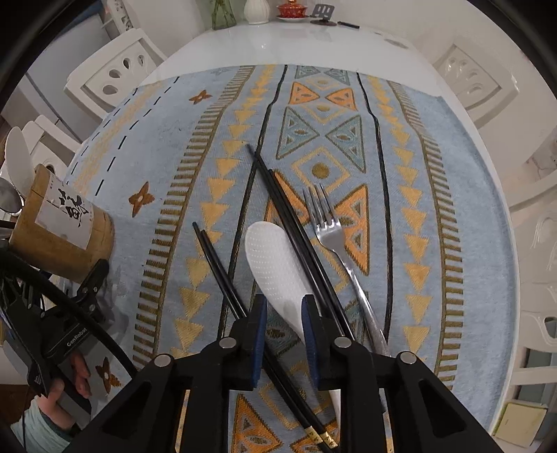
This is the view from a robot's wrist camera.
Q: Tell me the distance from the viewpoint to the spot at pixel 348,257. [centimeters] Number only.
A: 17.0
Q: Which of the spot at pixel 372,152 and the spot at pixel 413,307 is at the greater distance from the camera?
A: spot at pixel 372,152
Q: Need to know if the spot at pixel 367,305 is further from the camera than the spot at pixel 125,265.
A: Nope.
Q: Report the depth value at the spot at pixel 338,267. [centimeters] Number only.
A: 16.9
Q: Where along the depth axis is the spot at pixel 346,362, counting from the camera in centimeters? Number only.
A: 7.0
